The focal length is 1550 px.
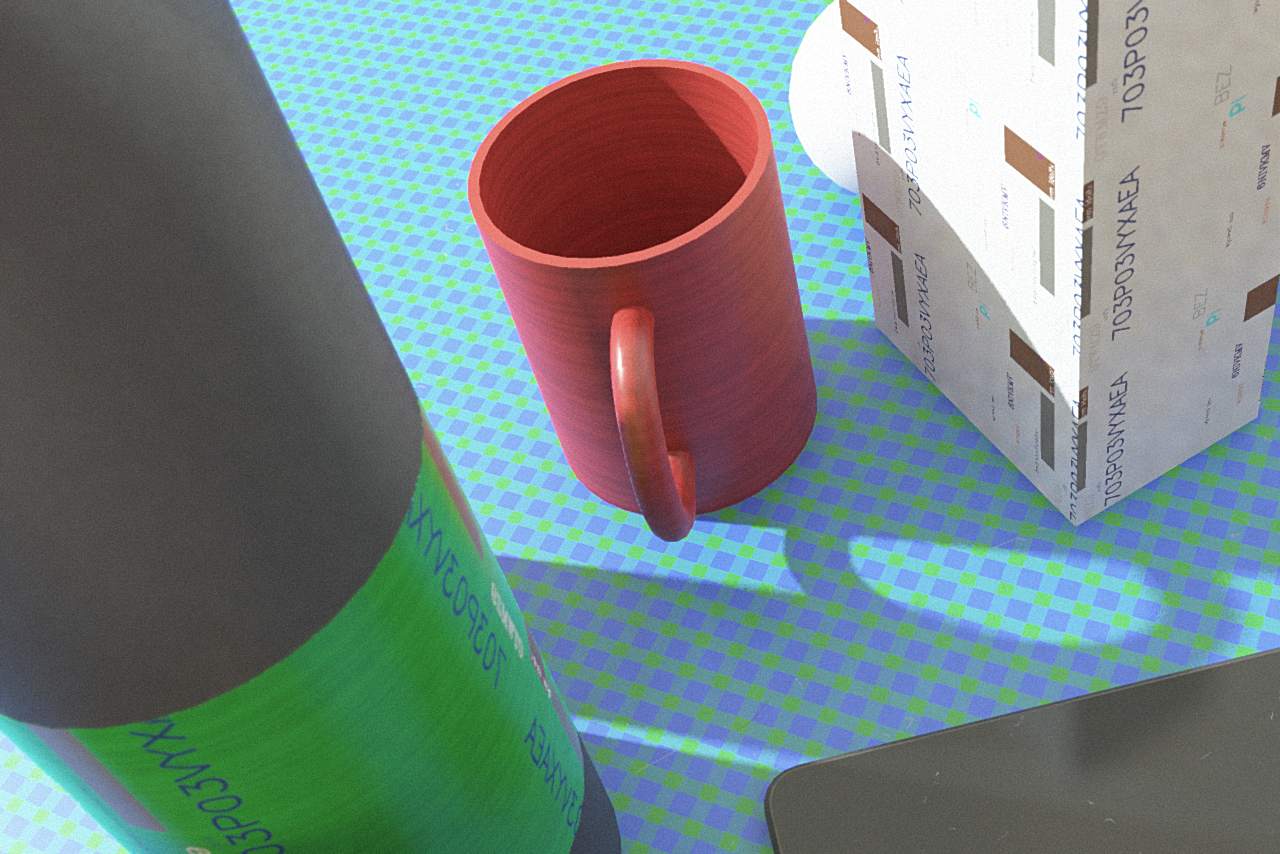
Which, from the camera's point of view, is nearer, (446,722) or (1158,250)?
(446,722)

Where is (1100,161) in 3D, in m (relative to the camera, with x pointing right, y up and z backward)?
(0.092, 0.053, -0.308)

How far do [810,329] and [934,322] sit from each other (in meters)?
0.055

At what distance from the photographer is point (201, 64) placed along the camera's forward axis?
187mm

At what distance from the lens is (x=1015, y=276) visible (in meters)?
0.357

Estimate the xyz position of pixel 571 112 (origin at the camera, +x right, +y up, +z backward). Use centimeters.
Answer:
(-1.8, 8.3, -40.7)

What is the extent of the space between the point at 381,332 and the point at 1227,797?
217mm

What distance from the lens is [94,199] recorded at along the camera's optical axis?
0.571ft

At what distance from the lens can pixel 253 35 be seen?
625 mm

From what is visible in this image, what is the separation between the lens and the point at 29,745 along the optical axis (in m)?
0.242

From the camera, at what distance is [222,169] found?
189mm

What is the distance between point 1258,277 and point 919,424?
0.101 metres

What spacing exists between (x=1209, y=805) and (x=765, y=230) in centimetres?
16.4

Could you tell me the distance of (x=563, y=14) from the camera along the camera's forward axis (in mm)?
591

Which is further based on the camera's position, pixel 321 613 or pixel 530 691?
pixel 530 691

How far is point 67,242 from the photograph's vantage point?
17.3 centimetres

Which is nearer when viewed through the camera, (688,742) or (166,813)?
(166,813)

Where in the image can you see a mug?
(673, 298)
